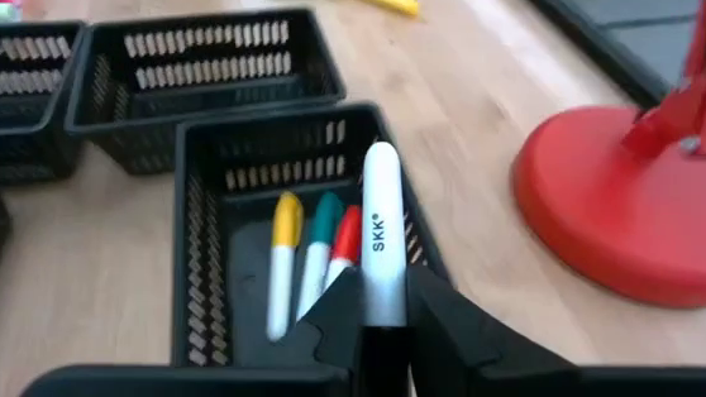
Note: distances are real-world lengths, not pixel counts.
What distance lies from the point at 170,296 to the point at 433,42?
31.2 centimetres

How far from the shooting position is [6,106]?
288mm

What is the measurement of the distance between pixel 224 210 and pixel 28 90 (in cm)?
18.6

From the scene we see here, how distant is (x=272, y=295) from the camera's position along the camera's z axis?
0.678 ft

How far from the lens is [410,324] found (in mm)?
91

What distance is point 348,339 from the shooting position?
0.066 meters

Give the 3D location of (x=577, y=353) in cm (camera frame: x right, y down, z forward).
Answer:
(11.7, 8.1, 21.4)

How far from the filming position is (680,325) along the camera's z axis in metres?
0.227

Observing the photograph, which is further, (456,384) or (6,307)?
(6,307)

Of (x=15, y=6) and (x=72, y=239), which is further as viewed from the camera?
(x=15, y=6)

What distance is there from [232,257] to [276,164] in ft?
0.198

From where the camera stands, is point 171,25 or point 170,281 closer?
point 170,281

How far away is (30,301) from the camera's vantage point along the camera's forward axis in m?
0.205

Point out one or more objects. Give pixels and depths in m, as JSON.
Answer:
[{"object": "white marker", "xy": [382, 223], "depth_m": 0.103}]

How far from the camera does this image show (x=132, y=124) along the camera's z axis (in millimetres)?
217

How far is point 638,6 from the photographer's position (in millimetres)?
2087

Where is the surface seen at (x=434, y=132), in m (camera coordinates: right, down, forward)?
(0.060, -0.049, 0.308)

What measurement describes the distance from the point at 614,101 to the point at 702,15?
0.423ft
